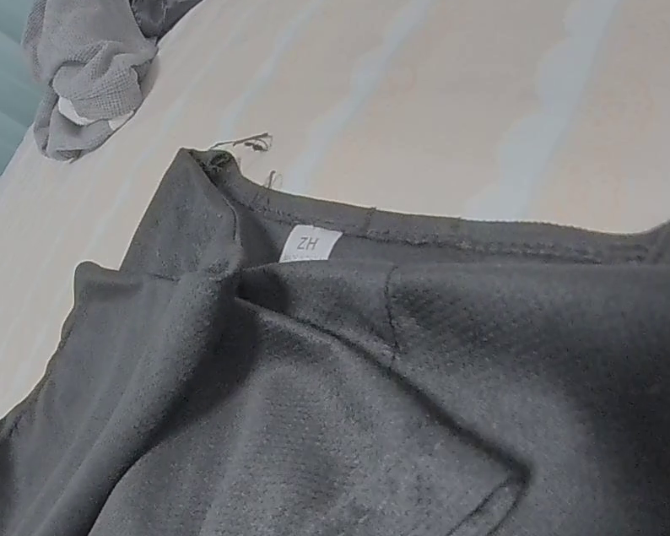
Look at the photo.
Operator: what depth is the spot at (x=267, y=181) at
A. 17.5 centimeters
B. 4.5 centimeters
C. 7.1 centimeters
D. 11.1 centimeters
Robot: A
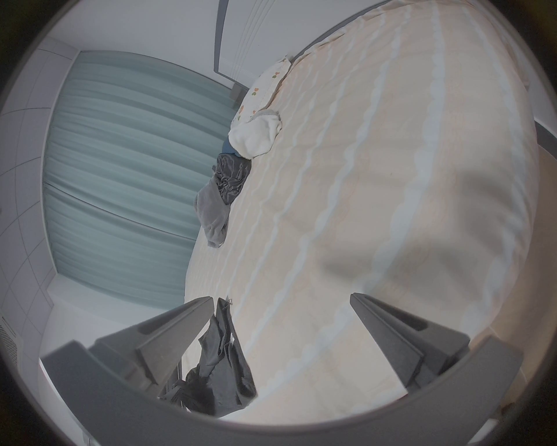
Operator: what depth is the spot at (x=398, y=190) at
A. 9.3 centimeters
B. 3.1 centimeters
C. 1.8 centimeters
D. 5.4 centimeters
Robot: A
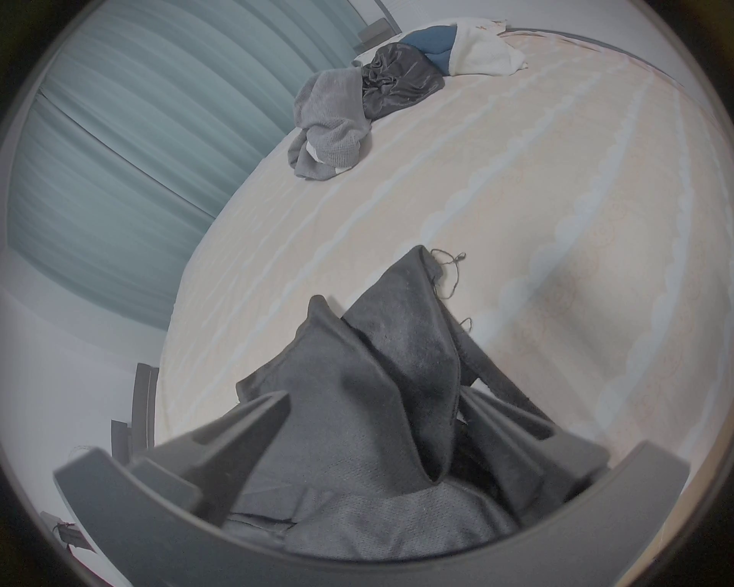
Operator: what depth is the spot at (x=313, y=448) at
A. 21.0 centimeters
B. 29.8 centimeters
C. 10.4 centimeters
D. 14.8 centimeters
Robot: C
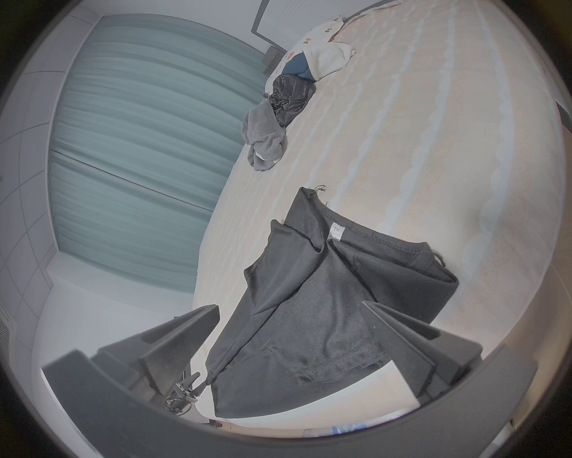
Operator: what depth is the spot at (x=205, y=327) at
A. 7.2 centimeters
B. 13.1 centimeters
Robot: A
